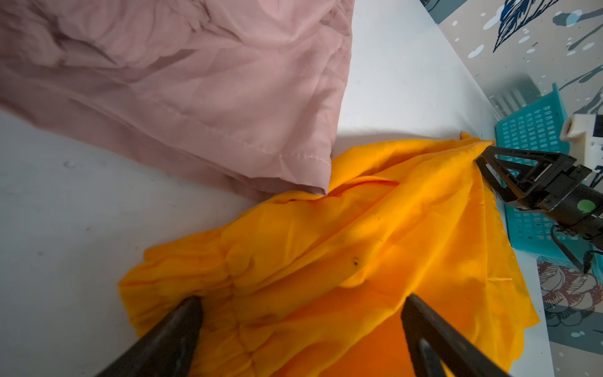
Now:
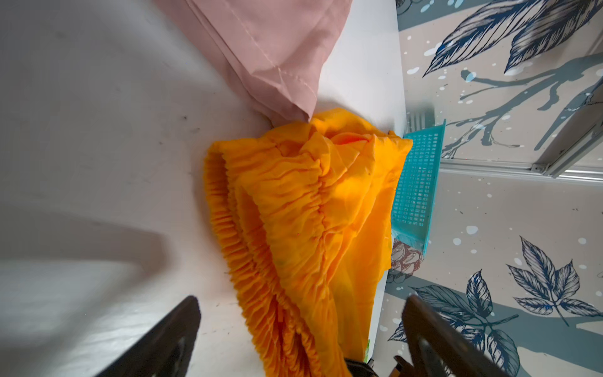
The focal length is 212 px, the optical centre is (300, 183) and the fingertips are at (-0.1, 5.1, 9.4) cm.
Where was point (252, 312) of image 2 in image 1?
out of view
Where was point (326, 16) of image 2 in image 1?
[324, 76]
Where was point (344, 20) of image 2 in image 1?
[348, 67]
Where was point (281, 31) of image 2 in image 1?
[276, 117]
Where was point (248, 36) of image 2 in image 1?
[240, 144]
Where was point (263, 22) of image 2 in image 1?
[255, 121]
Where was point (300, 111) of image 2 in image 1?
[311, 187]
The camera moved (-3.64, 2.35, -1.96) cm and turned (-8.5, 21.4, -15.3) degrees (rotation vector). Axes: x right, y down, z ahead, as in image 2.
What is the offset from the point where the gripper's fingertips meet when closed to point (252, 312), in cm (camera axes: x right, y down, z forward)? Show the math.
In image 1: out of view, so can't triangulate
Depth ≈ 10.3 cm
Right of the camera ≈ -2.3 cm
Down from the camera ≈ 5.9 cm
Offset = (right, down, depth) - fingertips = (-2.3, 5.9, 10.3) - (-0.1, 5.1, 9.4) = (-2.2, 0.8, 0.9) cm
Would the fingertips close on that exact spot? maybe
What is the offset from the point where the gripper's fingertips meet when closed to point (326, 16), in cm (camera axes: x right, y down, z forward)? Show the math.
In image 1: (324, 76)
Lens distortion: small
Corrected for the turn = (324, 76) rotated by (8.5, -21.4, 15.3) degrees = (278, 33)
Disparity in x = 278 - 326 = -48 px
Pixels from centre = 278 - 300 = -22 px
Depth = (focal length · move right - pixels from centre · move ahead) / disparity = (212 · (-3.64) - (-22) · (-1.96)) / (-48) = (-771.68 - 43.12) / (-48) = -814.8 / (-48) = 17.0 cm
Right of the camera ≈ 2.1 cm
Down from the camera ≈ -12.5 cm
Offset = (right, down, depth) - fingertips = (2.1, -12.5, 17.0) - (-0.1, 5.1, 9.4) = (2.2, -17.6, 7.6) cm
Would the fingertips close on that exact spot? no
